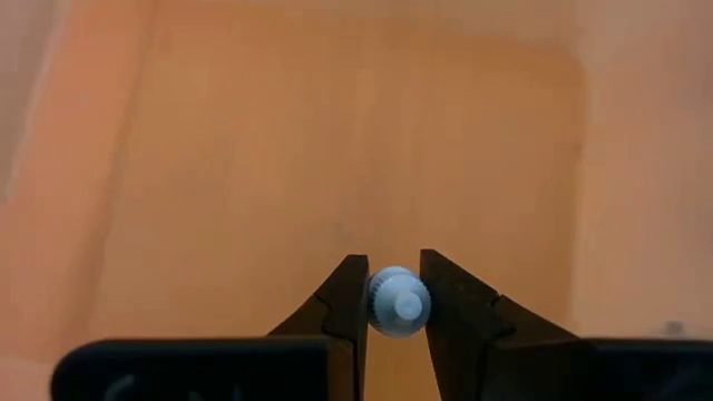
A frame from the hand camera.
Operator: I want to know how far the small food coloring bottle at <397, 300> is from the spot at pixel <30, 323>. Measure in cm.
Robot: 14.2 cm.
Operator: depth of the small food coloring bottle at <397, 300>
Measure in cm.
Robot: 8.2 cm.
Operator: Say how far the spot at pixel <673, 52> is from the spot at pixel <8, 224>. Measure in cm.
Robot: 27.2 cm.
Operator: distance from the spot at pixel <119, 126> to the spot at pixel <62, 255> (cm)?
Robot: 5.4 cm.
Operator: Depth order question: does the spot at pixel <357, 111> come after the spot at pixel <359, 269> going away from the camera? (Y/N)
Robot: Y.
Operator: How far into the scene is the spot at pixel <30, 323>, counting from the camera (cm)?
Robot: 13.3 cm.
Operator: How far is the spot at pixel <62, 255> from me, looking through this camera (cm)?
Robot: 13.7 cm.
